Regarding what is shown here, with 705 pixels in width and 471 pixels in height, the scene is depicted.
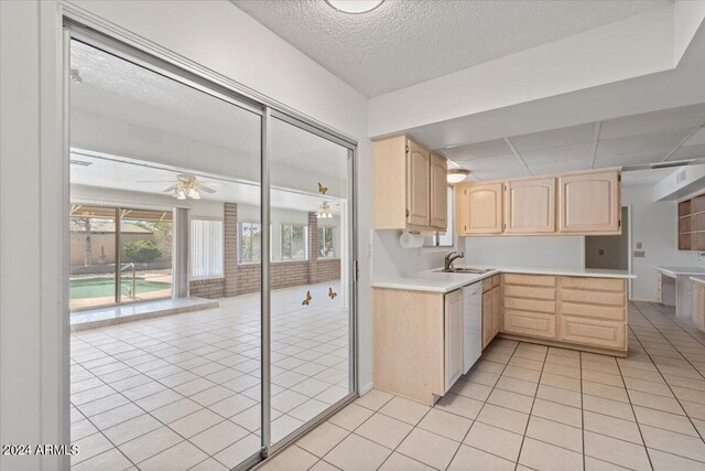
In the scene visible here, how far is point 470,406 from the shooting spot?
248 centimetres

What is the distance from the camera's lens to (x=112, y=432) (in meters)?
1.38

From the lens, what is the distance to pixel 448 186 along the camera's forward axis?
4.77 m

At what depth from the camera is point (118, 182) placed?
1397 millimetres

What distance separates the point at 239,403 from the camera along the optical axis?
189cm

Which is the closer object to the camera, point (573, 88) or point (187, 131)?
point (187, 131)

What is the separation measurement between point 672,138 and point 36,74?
4753 mm

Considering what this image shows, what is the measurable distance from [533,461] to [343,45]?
2706mm

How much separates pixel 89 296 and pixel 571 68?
274 centimetres

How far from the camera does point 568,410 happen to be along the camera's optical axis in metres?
2.40

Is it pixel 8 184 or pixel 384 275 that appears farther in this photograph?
pixel 384 275

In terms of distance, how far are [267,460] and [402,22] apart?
2590 mm

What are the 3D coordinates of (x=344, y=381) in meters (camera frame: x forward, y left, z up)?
(2.68, 0.07, -1.18)

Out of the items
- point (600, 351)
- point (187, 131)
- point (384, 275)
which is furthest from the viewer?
point (600, 351)

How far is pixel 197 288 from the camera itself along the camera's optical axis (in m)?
1.79

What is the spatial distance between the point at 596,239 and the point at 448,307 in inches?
275

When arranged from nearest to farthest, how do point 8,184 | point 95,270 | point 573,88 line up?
point 8,184 → point 95,270 → point 573,88

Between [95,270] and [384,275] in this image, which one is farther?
[384,275]

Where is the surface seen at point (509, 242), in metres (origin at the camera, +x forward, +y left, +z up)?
(5.16, -2.46, -0.10)

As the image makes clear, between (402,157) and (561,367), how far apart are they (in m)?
2.60

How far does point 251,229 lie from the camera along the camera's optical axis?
1.94 m

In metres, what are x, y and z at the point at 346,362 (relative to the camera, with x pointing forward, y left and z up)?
(2.76, 0.05, -1.07)

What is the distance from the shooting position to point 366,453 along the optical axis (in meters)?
1.94
